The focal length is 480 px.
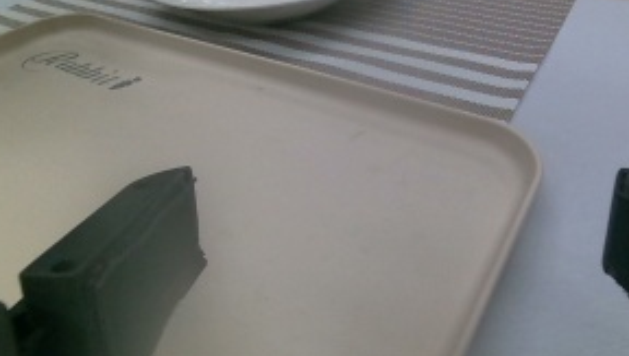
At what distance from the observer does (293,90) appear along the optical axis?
0.920 ft

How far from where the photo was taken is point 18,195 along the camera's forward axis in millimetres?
238

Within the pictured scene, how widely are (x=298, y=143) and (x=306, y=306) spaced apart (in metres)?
0.096

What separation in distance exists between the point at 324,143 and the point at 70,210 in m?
0.121

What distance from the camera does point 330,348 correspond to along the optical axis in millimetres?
161

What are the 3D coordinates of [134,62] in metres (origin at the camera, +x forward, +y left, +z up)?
(0.331, 0.122, 0.079)

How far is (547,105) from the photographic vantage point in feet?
0.827

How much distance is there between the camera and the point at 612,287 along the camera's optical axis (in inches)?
6.56

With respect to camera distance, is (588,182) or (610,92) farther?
(610,92)

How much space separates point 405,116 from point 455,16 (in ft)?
0.478

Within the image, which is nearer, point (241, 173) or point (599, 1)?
point (241, 173)

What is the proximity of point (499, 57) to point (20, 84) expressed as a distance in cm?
31.2

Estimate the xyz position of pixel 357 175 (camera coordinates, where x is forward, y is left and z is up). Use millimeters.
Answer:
(221, -20, 1)

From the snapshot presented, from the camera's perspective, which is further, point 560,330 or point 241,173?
point 241,173

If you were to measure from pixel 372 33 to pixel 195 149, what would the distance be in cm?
15.9

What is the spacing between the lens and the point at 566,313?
162mm

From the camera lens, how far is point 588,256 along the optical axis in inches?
6.99

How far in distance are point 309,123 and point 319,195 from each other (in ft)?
0.185

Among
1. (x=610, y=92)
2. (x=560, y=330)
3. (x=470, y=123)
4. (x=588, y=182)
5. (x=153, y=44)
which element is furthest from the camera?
(x=153, y=44)

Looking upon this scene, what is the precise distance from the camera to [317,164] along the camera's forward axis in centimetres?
23.0

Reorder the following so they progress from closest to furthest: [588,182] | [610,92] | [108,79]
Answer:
[588,182] < [610,92] < [108,79]

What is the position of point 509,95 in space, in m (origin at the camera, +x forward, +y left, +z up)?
(0.263, -0.113, 0.048)

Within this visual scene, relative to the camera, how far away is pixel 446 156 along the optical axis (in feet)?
0.736
